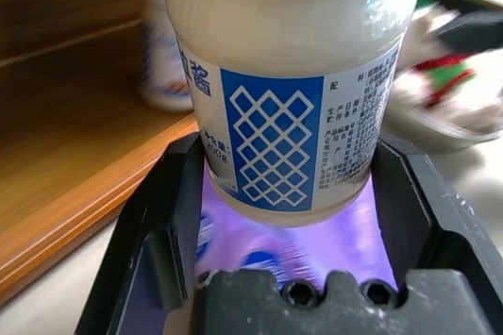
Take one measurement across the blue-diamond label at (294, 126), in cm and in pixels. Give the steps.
Physical size ≈ 4.3 cm
Endpoints: (200, 128), (379, 126)
Size in pixels = √((379 - 200)² + (128 - 126)²) = 179 px
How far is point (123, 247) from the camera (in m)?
0.067
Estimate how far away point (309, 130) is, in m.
0.077
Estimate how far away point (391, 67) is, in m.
0.077
